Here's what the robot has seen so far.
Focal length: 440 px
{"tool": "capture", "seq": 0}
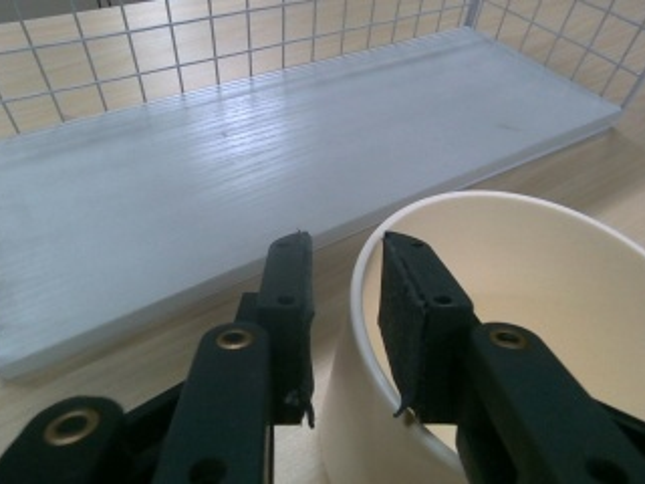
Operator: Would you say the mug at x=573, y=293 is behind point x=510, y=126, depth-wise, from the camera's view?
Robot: no
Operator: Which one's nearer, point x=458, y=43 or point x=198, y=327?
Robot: point x=198, y=327
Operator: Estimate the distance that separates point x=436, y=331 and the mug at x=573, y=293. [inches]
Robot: roughly 3.7 inches
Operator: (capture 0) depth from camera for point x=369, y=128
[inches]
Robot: roughly 10.9 inches
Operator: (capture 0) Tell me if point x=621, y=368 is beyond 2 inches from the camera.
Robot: yes
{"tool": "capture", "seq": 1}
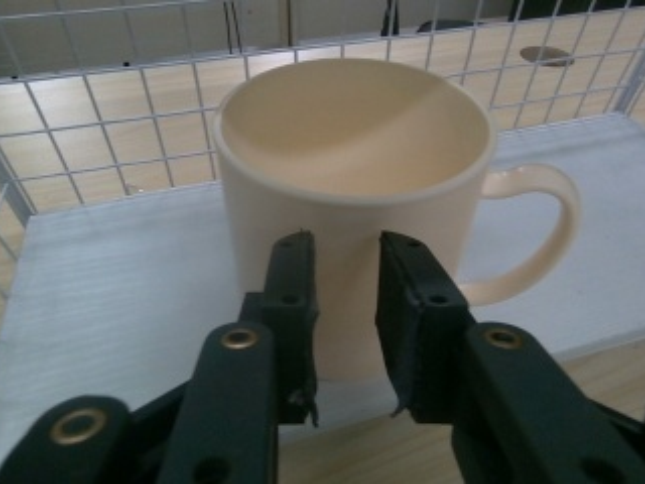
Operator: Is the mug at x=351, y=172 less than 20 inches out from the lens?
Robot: yes
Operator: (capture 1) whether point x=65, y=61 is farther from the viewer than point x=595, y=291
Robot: yes
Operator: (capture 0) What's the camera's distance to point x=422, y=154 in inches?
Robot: roughly 10.3 inches
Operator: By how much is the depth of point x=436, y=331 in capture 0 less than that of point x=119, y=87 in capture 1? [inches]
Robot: 11.6 inches
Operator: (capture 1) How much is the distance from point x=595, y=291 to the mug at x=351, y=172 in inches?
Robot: roughly 4.9 inches
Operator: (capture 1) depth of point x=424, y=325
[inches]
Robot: roughly 2.9 inches
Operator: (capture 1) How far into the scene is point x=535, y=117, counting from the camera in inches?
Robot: roughly 13.2 inches
